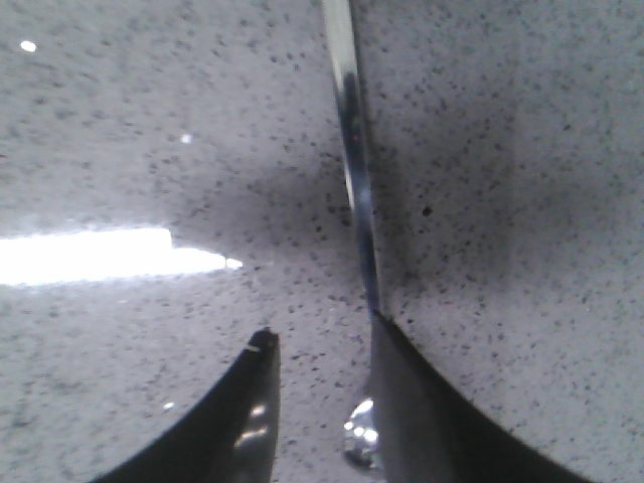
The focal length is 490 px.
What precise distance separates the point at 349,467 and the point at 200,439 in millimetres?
143

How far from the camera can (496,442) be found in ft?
0.228

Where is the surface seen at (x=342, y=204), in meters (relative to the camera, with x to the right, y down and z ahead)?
(0.008, -0.009, 0.174)

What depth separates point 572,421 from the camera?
0.649 ft

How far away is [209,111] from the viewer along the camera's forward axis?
0.541 feet

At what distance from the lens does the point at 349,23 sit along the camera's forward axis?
0.161m

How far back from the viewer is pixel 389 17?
0.163 m

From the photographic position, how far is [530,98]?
0.559 ft

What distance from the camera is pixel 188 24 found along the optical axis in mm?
159

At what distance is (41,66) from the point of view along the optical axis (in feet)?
0.522

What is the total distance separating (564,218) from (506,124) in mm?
41

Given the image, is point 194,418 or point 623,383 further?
point 623,383

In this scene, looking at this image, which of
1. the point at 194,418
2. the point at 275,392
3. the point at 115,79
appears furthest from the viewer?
the point at 115,79

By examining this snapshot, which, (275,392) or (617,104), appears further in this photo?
(617,104)

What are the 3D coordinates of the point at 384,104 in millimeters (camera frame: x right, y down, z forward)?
(22, -42, 168)

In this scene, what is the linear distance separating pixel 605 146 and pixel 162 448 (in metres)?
0.172

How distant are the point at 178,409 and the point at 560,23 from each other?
19.1 cm

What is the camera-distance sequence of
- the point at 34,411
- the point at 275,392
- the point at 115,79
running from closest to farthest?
1. the point at 275,392
2. the point at 115,79
3. the point at 34,411

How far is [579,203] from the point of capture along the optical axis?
17.9 cm

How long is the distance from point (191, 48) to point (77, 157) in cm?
5.2

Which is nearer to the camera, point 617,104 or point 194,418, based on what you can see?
point 194,418

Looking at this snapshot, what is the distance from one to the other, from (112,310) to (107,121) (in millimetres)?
66

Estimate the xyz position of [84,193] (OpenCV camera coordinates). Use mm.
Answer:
(-79, -12, 168)
